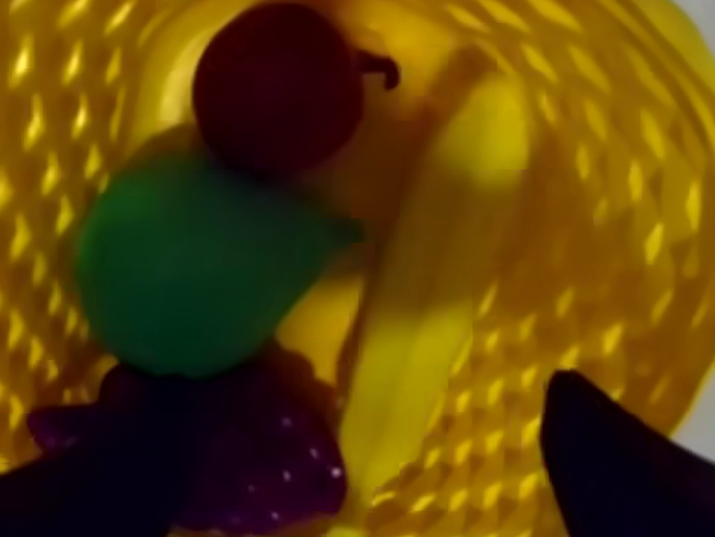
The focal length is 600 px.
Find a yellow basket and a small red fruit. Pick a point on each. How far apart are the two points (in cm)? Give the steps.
Yellow basket: at (654, 203), depth ≈ 15.0 cm
Small red fruit: at (279, 86), depth ≈ 14.0 cm
Gap in the image plane ≈ 10.3 cm
Depth gap = 15.0 − 14.0 = 1.0 cm
Straight-line distance = √(gap in the image plane² + depth gap²) = √(10.3² + 1.0²) = 10.3 cm
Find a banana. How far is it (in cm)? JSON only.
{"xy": [435, 279], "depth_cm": 18.6}
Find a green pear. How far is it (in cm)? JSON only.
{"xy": [191, 264], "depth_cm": 14.2}
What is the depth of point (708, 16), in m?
0.197
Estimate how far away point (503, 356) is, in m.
0.200
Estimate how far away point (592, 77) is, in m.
0.142
